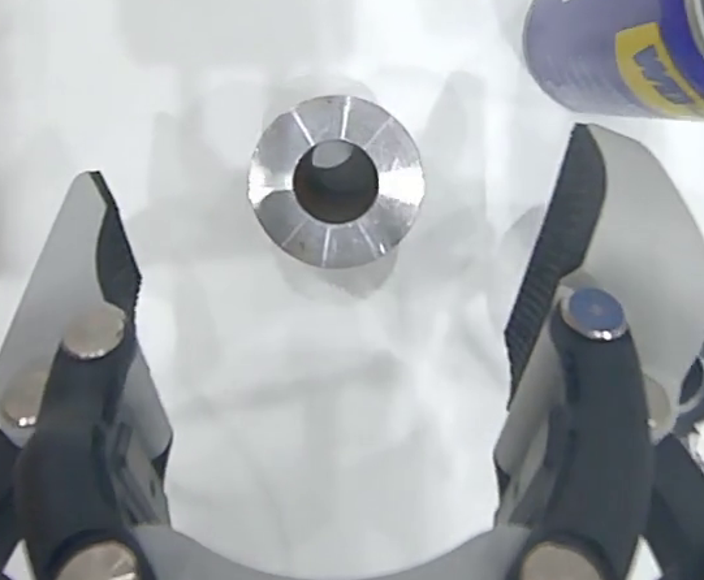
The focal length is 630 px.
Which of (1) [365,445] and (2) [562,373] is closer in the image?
(2) [562,373]

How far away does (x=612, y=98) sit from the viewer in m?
0.133

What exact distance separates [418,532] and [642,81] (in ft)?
0.531

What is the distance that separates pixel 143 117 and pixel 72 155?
25 mm

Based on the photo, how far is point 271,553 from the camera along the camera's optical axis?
226 mm

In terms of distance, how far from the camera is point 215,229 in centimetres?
19.2

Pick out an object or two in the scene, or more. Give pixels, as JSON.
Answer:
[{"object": "metal bushing", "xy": [337, 193]}]

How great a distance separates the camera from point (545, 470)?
7.5cm

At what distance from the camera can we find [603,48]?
0.118 meters

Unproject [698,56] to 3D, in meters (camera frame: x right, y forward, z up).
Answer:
(0.052, 0.089, 0.033)

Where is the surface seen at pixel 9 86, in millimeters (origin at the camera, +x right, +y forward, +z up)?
(-104, 180, 57)

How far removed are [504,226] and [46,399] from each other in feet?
0.448

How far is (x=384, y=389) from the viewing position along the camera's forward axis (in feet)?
0.679

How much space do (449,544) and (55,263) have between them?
0.542 ft

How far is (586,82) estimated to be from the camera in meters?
0.138

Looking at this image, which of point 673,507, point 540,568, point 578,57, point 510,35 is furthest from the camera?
point 510,35

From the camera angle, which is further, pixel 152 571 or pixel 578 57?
pixel 578 57

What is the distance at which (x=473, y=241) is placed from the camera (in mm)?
190
